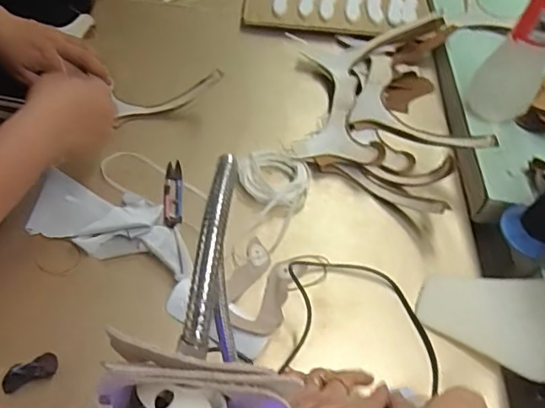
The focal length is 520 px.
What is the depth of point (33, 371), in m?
0.463
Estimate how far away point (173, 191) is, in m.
0.596
